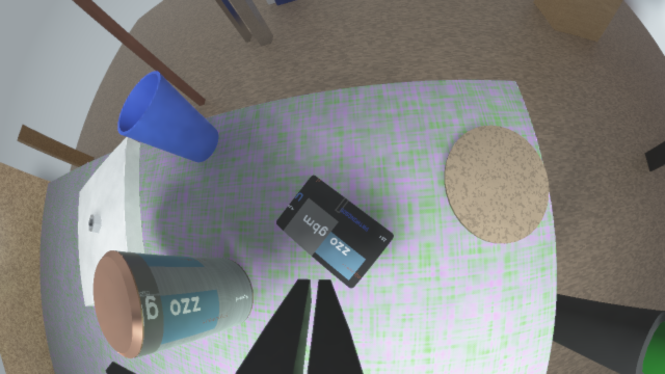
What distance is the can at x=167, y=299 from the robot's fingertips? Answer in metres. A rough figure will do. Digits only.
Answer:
0.08
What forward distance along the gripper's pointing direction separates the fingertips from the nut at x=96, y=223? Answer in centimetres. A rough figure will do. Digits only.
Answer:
11
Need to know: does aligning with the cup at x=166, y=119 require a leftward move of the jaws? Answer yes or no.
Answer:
yes
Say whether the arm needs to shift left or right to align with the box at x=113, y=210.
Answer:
left
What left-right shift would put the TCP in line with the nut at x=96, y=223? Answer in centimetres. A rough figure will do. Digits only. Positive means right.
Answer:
-33
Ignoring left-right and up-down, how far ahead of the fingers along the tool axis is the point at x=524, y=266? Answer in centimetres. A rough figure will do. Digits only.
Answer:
3
